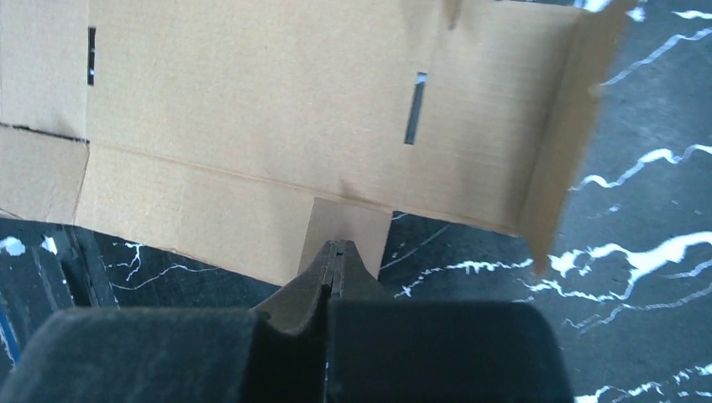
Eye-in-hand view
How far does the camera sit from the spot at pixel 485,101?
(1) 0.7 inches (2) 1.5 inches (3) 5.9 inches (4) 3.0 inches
3
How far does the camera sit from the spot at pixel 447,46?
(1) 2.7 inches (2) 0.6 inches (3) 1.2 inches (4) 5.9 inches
4
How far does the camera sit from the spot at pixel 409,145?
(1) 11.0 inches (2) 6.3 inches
2
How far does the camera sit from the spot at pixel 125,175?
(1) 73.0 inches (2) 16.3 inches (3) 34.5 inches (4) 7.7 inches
4
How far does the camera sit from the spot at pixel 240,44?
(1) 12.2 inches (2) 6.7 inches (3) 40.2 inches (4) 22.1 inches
2
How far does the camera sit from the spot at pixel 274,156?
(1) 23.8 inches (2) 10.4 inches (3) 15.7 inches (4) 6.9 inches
4
